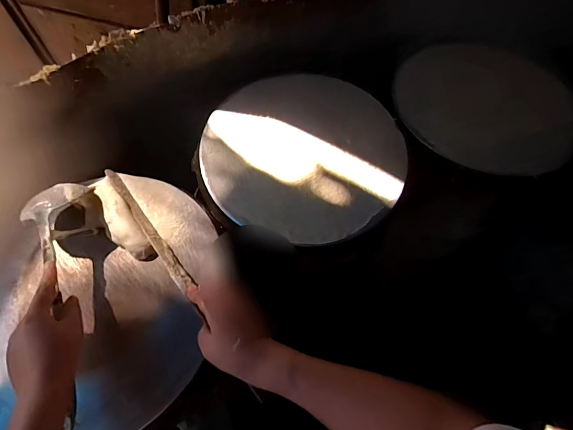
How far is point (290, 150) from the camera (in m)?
0.596
